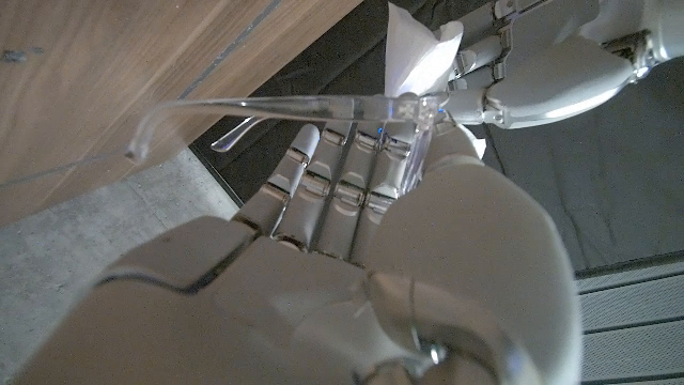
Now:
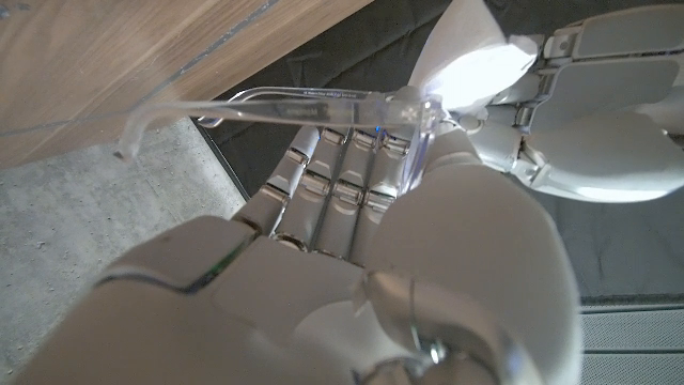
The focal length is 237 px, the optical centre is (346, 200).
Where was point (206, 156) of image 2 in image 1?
[209, 184]
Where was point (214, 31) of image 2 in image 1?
[205, 57]
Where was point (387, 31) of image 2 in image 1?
[367, 37]
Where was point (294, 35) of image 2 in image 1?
[280, 54]
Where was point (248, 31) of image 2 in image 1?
[237, 54]
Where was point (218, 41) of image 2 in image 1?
[210, 66]
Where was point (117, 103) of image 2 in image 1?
[121, 139]
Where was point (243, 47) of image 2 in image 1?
[233, 71]
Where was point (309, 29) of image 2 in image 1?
[293, 46]
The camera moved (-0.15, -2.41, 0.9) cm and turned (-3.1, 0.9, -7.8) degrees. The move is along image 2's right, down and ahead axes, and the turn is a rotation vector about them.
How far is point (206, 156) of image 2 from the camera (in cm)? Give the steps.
Same point in image 1: (209, 184)
Lens distortion: small
Corrected for the turn = (209, 184) rotated by (3.1, -0.9, 7.8) degrees = (207, 152)
Disparity in y = 152 - 156 = -4 px, too small to triangulate
Depth: about 79.5 cm
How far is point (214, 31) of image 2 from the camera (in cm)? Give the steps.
Same point in image 1: (205, 57)
Lens distortion: small, but non-square pixels can throw off triangulation
Depth: about 30.3 cm
